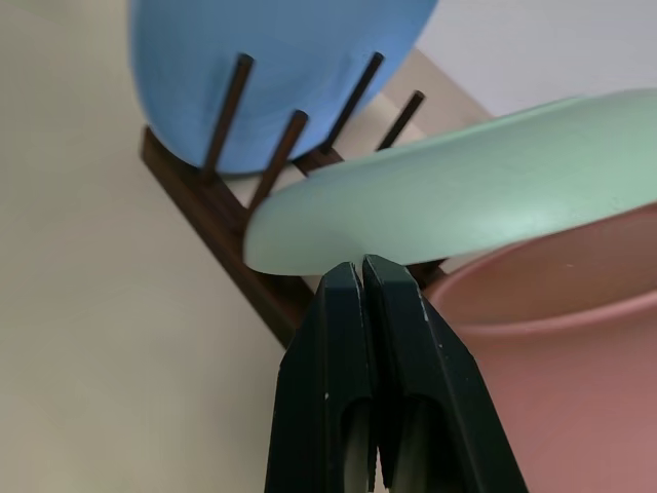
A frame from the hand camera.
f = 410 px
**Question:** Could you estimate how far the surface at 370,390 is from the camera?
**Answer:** about 2.3 inches

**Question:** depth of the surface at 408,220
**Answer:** about 4.2 inches

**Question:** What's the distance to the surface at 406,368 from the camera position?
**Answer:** about 2.4 inches

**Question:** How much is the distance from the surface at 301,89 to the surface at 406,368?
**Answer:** about 8.9 inches

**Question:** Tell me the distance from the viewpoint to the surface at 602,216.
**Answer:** about 3.9 inches

